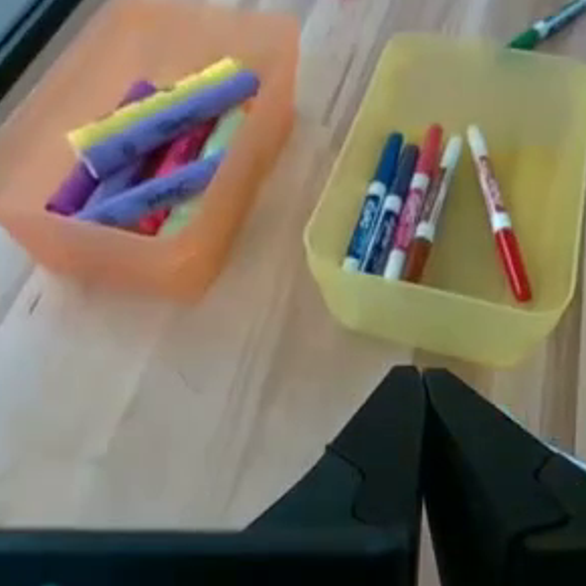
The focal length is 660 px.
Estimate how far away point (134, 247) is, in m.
0.319
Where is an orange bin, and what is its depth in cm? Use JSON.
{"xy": [152, 39], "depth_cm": 44.1}
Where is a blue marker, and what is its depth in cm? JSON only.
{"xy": [358, 245], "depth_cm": 37.7}
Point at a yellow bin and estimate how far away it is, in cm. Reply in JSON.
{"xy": [449, 81], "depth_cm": 41.5}
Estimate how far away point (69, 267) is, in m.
0.367
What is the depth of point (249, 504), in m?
0.305
